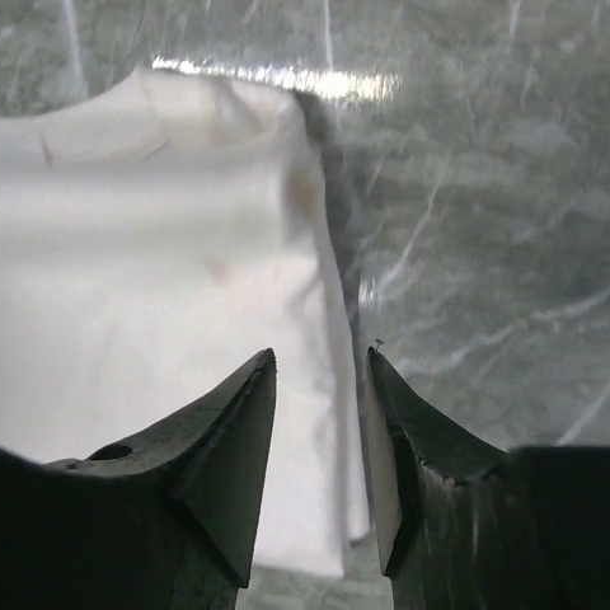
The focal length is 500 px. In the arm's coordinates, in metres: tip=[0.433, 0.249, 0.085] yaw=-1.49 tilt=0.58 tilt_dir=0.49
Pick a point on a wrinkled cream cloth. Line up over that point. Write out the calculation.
Wrinkled cream cloth: at (125, 242)
Spot straight below the gripper: (367, 293)
Offset right in the picture ≈ -0.097 m
Offset up in the picture ≈ 0.023 m
Picture right, in the arm's axes = (cos(yaw), sin(yaw)) = (cos(-1.49), sin(-1.49)) = (0.081, -0.997)
Picture up, in the arm's axes = (-sin(yaw), cos(yaw)) = (0.997, 0.081)
Move = offset right × picture right + offset up × picture up = -0.097 × (0.081, -0.997) + 0.023 × (0.997, 0.081) = (0.015, 0.099) m
Goal = tip + move = (0.433, 0.249) + (0.015, 0.099) = (0.448, 0.348) m
Distance to move = √(0.015² + 0.099²) = 0.100 m
Lined up before moving (within 0.02 m)? 0.100 ≥ 0.02, so no
